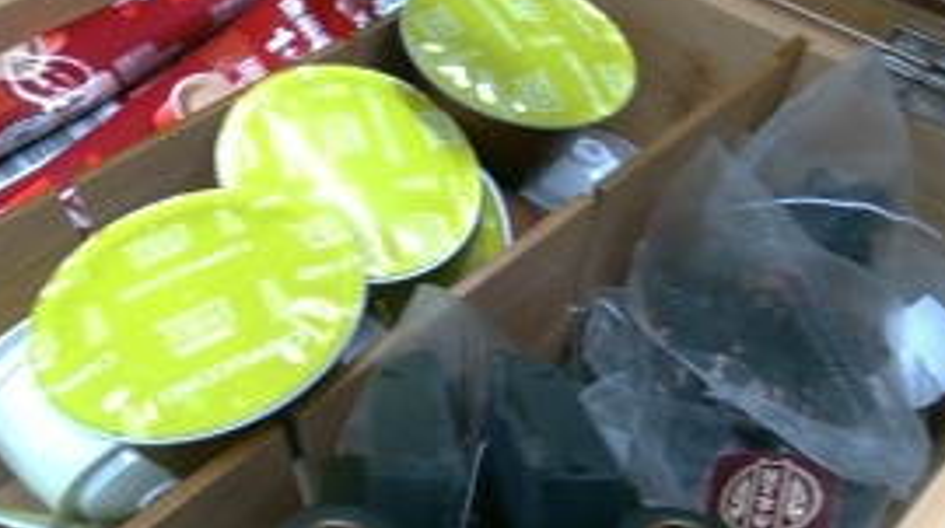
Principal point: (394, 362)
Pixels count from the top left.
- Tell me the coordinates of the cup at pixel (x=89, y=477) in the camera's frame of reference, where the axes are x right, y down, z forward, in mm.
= [-56, 21, 139]
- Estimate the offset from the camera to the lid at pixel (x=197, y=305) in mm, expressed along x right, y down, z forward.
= [-30, -9, 115]
